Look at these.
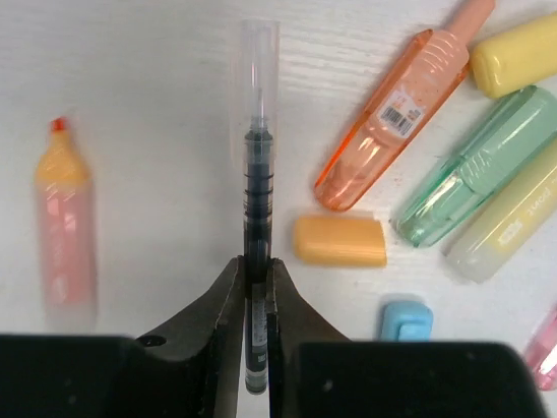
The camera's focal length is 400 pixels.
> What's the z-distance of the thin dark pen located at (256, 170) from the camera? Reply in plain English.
Around 12.8 cm.
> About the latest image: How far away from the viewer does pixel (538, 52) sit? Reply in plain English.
The depth is 15.9 cm.
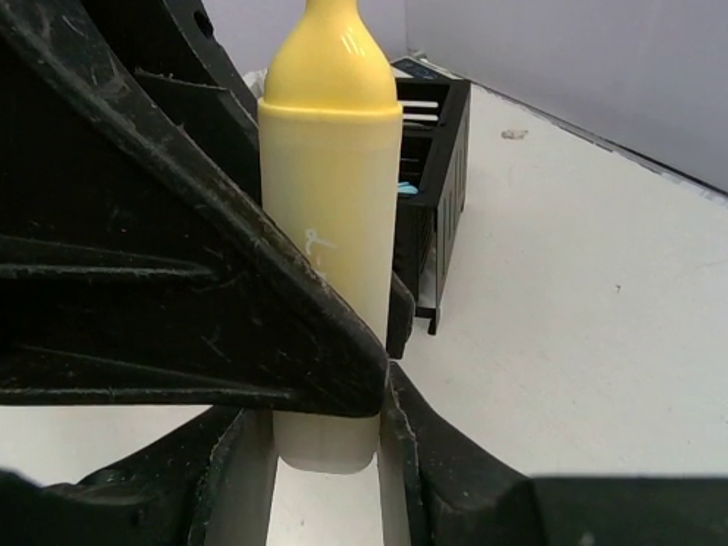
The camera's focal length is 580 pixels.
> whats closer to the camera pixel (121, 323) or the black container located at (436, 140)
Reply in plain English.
Going with pixel (121, 323).
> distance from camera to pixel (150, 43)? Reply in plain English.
Roughly 11.9 cm from the viewpoint.
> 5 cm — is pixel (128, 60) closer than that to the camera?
No.
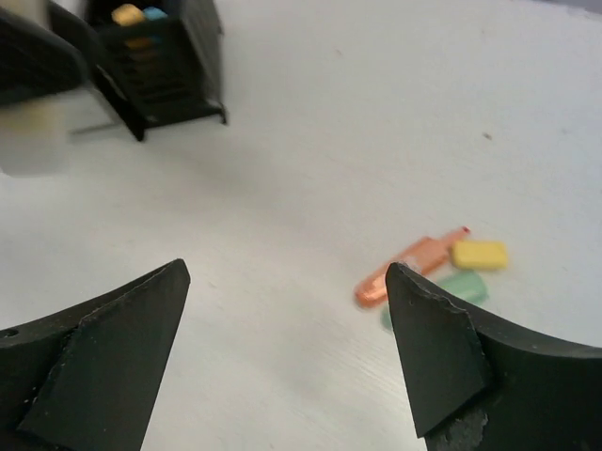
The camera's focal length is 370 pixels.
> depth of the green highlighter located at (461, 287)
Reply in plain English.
I'd estimate 29.5 cm.
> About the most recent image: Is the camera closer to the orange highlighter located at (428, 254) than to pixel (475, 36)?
Yes.
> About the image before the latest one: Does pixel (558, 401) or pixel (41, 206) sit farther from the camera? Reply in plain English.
Pixel (558, 401), it's more distant.
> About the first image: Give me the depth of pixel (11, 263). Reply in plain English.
Its depth is about 19.5 cm.
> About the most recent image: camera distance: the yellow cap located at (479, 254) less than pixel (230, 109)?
Yes.
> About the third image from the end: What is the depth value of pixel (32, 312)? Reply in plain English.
Pixel (32, 312) sits about 20.1 cm away.
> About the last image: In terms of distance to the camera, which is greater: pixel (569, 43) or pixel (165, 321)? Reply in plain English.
The farther one is pixel (569, 43).
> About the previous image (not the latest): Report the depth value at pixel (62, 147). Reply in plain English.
Around 8.9 cm.
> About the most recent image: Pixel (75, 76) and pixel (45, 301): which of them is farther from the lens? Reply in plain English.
Pixel (45, 301) lies farther out.
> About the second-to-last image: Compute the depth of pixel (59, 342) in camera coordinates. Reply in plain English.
The camera is 10.3 cm from pixel (59, 342).
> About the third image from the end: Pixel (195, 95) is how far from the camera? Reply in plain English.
The depth is 17.7 cm.
